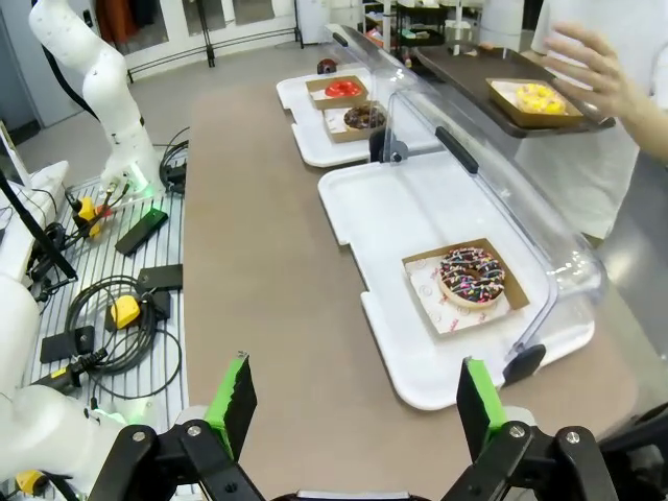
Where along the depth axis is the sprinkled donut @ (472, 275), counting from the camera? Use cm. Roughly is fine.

47 cm.

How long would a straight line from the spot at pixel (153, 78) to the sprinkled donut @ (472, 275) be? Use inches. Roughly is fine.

159 in.

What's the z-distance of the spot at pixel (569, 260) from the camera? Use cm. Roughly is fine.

31 cm.

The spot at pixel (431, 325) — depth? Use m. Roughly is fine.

0.45 m.

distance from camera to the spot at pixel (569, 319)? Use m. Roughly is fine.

0.41 m.

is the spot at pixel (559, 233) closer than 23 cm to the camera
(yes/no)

No.

